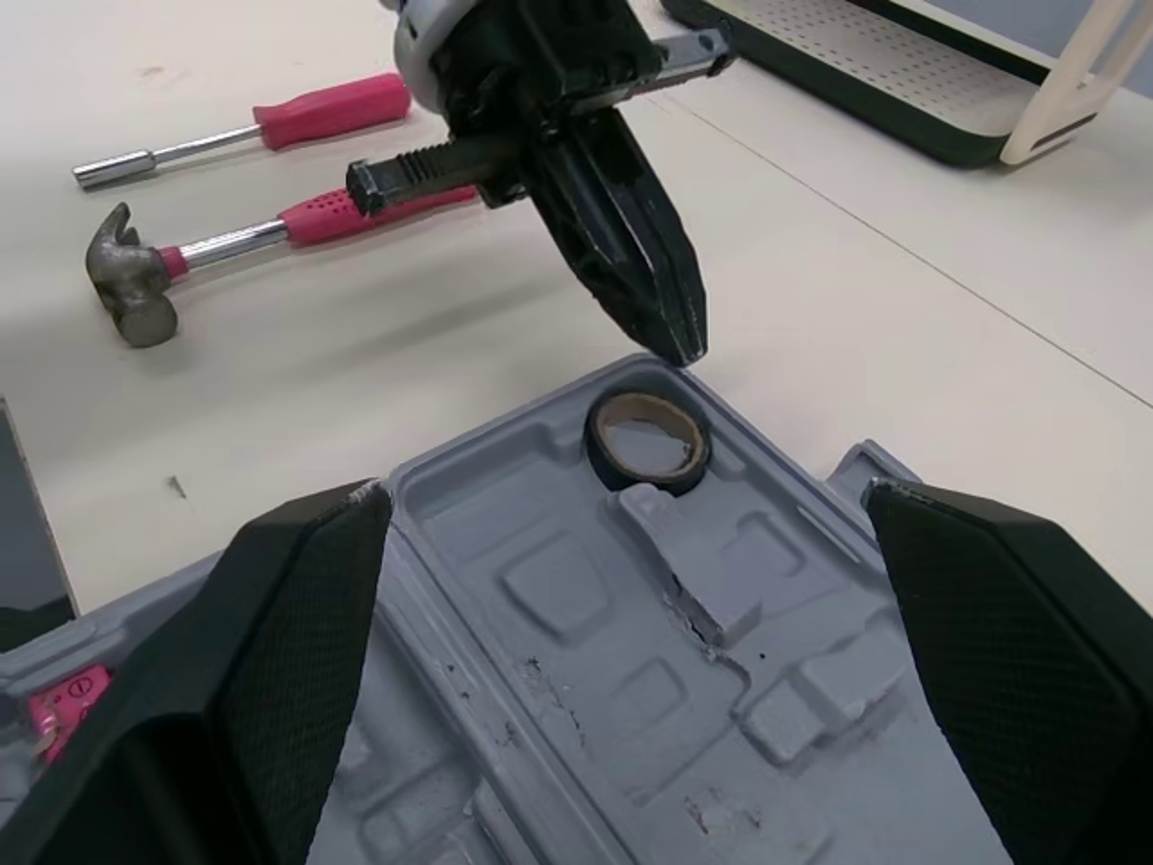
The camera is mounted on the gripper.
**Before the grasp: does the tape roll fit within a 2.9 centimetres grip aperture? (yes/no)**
no

